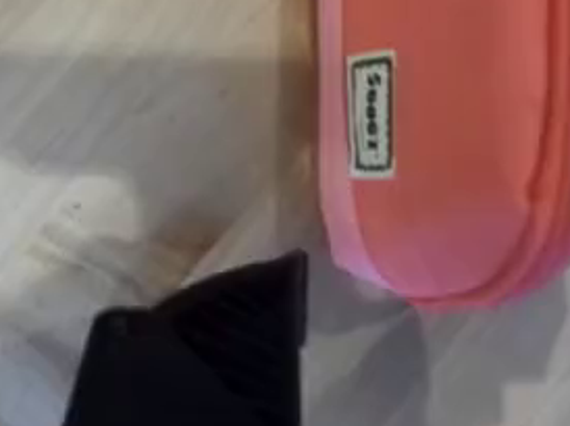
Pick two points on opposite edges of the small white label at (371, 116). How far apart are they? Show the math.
Real span ≈ 3.8 cm
Opposite edges: (371, 52), (371, 177)
Apparent span = 177 - 52 = 125 px
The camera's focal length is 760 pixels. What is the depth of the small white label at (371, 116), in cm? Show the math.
Depth = focal length · real span / apparent span = 760 · 3.8 / 125 = 23.1 cm
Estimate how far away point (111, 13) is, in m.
0.244
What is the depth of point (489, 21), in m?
0.193
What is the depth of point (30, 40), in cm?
23.8
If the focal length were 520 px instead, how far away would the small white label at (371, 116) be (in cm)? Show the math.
Depth = focal length · real span / apparent span = 520 · 3.8 / 125 = 15.8 cm
